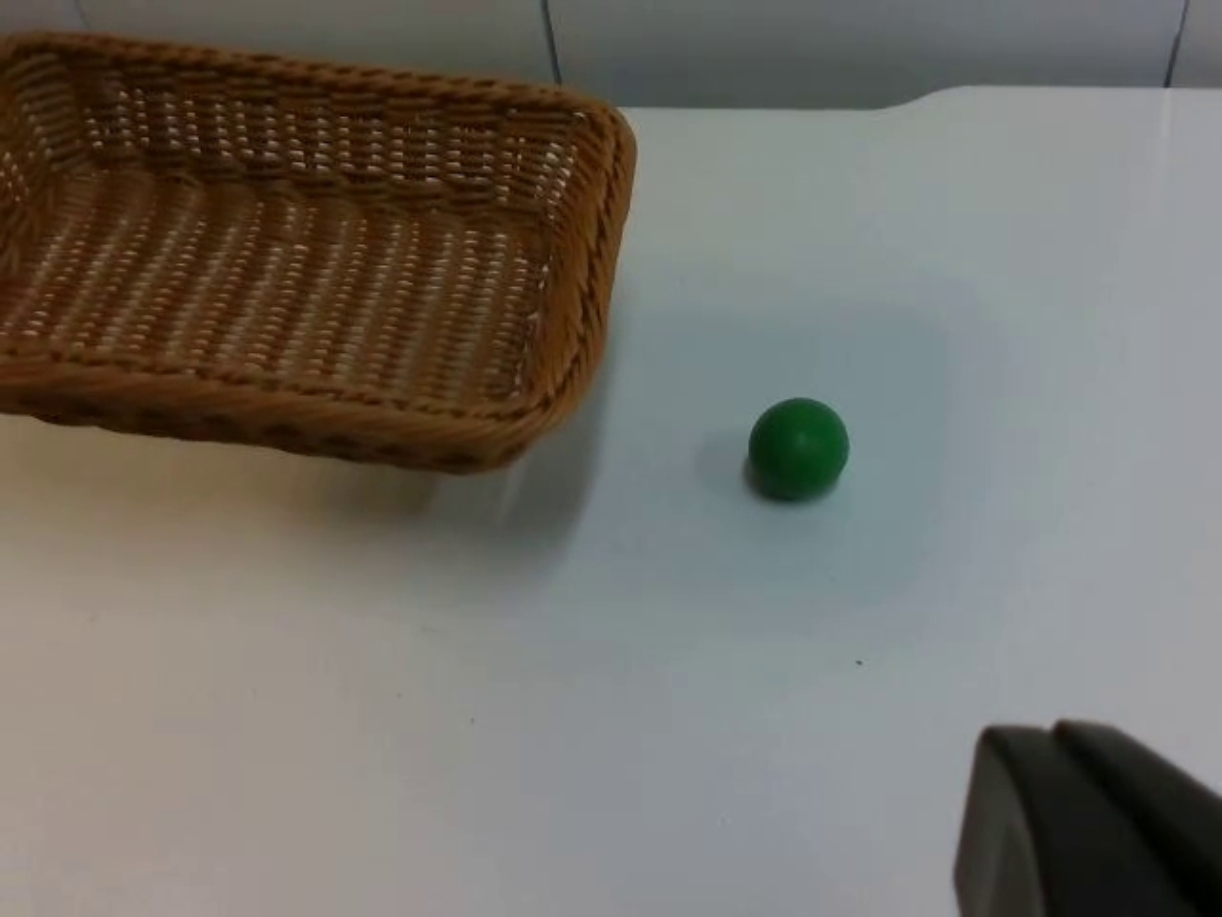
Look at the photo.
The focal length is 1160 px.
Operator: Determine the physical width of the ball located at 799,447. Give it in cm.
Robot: Just about 4.2 centimetres.
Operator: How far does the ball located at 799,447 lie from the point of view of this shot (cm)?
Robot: It's 49.6 centimetres away.
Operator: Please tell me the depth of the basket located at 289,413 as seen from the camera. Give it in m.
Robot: That's 0.436 metres.
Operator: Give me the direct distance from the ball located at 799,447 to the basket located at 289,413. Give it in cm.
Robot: Somewhere around 20.9 centimetres.
